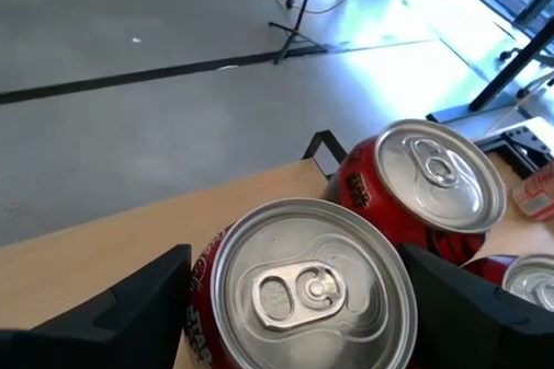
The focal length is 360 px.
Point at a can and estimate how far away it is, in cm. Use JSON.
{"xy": [302, 319], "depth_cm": 7.8}
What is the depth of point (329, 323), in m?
0.081
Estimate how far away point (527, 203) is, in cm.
50.7
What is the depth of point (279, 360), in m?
0.075
